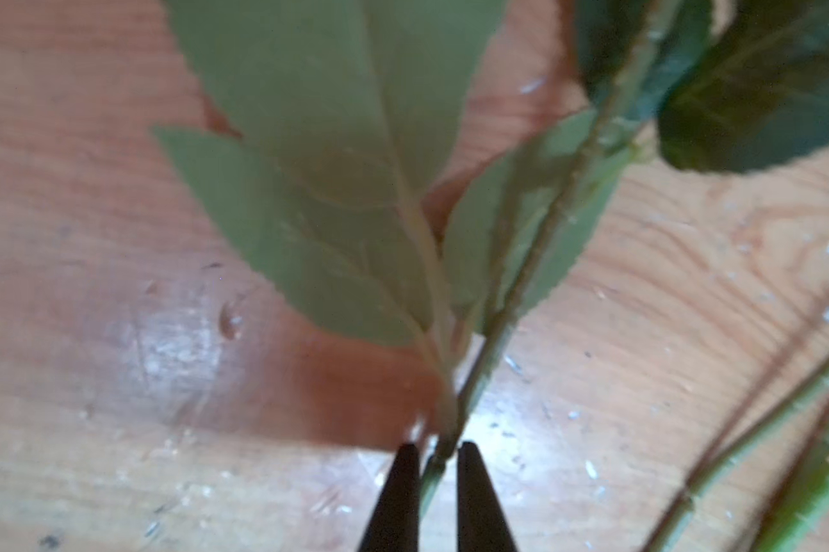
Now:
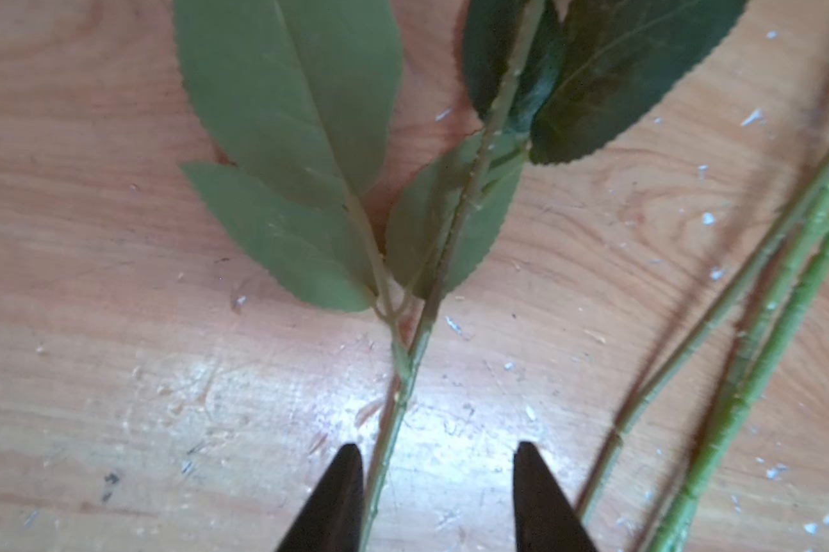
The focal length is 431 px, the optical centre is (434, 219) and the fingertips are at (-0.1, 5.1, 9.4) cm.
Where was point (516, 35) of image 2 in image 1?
out of view
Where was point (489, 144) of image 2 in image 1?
[602, 135]
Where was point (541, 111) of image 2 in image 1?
[681, 94]
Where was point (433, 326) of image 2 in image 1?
[493, 368]
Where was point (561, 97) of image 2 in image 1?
[733, 75]
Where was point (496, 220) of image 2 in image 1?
[583, 235]
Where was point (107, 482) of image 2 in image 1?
[43, 546]
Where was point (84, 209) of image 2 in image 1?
[7, 181]
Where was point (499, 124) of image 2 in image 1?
[621, 107]
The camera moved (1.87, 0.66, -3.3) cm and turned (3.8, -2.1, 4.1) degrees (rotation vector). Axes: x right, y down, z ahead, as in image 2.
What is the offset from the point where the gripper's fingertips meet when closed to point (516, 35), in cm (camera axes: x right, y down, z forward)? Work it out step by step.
In image 1: out of view, so can't triangulate
Depth ≈ 11.1 cm
Right of the camera ≈ 2.1 cm
Down from the camera ≈ -4.4 cm
Offset = (right, down, depth) − fingertips = (2.1, -4.4, 11.1) − (-0.1, 5.1, 9.4) = (2.2, -9.5, 1.7) cm
Is that point where the fingertips would close? no
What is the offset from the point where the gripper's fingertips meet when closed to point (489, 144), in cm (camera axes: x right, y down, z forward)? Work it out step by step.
In image 1: (602, 135)
Lens distortion: small
Without the rotation = (602, 135) rotated by (-3.8, 2.1, -4.1) degrees = (613, 151)
Disparity in x = 613 − 489 = 124 px
Pixels from centre = 613 − 434 = 179 px
Depth = (focal length × move right − pixels from centre × move ahead) ÷ disparity = (431 × 1.87 − 179 × (-3.3)) ÷ 124 = (805.97 − (-590.7)) ÷ 124 = 1396.67 ÷ 124 = 11.3 cm
Right of the camera ≈ 1.4 cm
Down from the camera ≈ -1.8 cm
Offset = (right, down, depth) − fingertips = (1.4, -1.8, 11.3) − (-0.1, 5.1, 9.4) = (1.5, -6.9, 1.9) cm
Is that point where the fingertips would close? no
